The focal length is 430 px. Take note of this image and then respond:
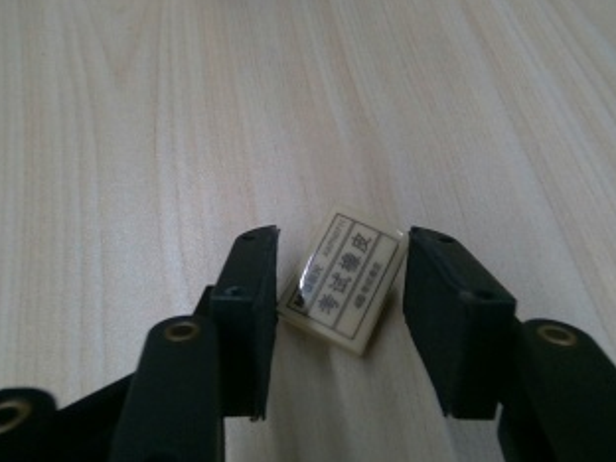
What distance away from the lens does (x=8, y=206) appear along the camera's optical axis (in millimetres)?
127

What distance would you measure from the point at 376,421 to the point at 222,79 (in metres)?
0.113

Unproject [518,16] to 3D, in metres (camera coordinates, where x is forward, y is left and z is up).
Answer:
(0.150, -0.073, 0.075)

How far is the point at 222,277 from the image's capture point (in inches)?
2.92

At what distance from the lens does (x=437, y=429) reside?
10.3 centimetres

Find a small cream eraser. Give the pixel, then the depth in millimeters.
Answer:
(340, 287), 103 millimeters

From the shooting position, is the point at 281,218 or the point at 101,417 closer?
the point at 101,417

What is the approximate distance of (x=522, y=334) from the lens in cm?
6.7

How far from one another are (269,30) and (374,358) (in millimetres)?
115

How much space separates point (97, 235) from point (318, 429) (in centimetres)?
8.1

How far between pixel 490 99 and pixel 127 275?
0.403ft

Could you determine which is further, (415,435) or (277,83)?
(277,83)

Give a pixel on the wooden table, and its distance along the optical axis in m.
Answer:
[81, 141], 0.134 m

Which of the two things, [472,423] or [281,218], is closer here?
[472,423]

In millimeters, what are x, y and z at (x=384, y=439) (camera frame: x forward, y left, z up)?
(103, -18, -50)

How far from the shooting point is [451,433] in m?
0.103

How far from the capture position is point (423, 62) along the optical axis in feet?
0.471

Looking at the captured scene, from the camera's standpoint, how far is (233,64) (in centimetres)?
14.5

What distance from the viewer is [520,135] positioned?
0.435 feet
